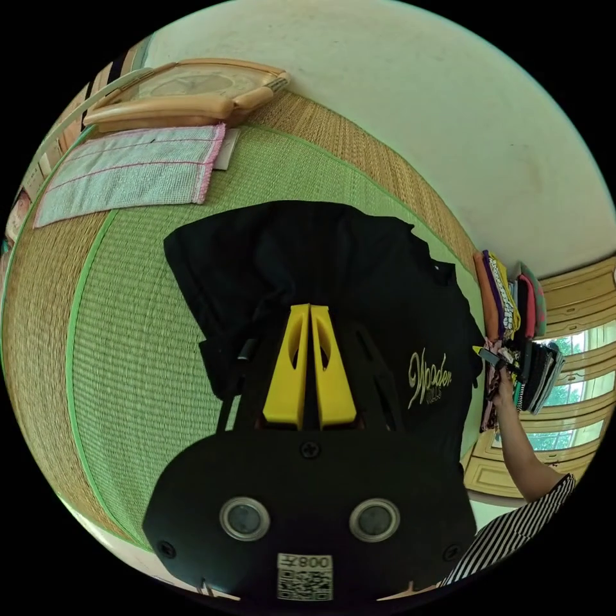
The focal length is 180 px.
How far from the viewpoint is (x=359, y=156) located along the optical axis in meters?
0.425

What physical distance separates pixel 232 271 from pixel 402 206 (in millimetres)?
554

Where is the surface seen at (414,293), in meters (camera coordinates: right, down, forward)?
(0.266, -0.051, 0.409)

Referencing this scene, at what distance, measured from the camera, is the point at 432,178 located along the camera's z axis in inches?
25.65

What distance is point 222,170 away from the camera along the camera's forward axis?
0.240 m

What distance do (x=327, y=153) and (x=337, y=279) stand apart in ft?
1.198

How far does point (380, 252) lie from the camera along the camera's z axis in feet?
1.200

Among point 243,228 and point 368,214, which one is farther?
point 368,214

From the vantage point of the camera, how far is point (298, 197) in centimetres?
30.5

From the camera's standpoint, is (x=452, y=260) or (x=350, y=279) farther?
(x=452, y=260)

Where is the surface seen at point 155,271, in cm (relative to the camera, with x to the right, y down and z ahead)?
(-20.9, -5.8, 18.8)

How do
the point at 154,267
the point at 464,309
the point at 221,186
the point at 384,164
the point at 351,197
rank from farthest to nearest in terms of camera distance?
1. the point at 464,309
2. the point at 384,164
3. the point at 351,197
4. the point at 221,186
5. the point at 154,267

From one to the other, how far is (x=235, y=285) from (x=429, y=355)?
19.37 inches

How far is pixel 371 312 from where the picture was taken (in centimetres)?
33.3

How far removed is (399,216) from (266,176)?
1.284ft

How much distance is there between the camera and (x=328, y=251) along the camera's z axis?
1.002ft

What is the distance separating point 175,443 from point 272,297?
25.8cm

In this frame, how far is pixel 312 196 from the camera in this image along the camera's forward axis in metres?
0.320

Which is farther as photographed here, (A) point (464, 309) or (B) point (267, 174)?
(A) point (464, 309)

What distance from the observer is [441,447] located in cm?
42.6

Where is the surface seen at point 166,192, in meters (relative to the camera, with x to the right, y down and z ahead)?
(-0.216, -0.184, 0.182)

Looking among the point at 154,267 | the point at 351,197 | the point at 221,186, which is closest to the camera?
the point at 154,267

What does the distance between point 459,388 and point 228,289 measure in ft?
2.621
